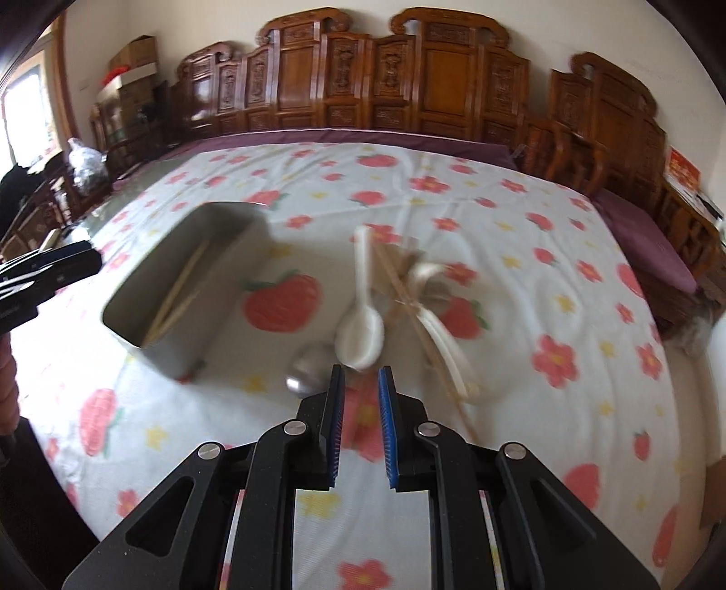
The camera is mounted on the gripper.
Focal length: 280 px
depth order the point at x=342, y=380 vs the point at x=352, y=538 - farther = The point at x=352, y=538
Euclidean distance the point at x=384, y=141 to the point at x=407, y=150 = 46 centimetres
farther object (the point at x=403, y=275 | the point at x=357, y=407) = The point at x=403, y=275
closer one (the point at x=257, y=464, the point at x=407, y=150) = The point at x=257, y=464
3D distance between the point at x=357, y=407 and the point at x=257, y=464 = 14 centimetres
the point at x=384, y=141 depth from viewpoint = 92 centimetres
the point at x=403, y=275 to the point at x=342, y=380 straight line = 17 centimetres
